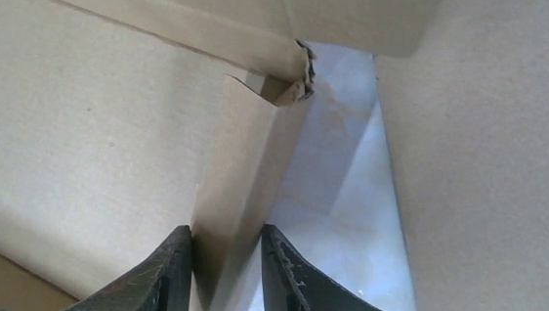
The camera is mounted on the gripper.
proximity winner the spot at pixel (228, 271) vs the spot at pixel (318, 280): spot at pixel (318, 280)
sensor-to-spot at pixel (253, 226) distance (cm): 13.8
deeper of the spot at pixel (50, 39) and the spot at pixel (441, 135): spot at pixel (50, 39)
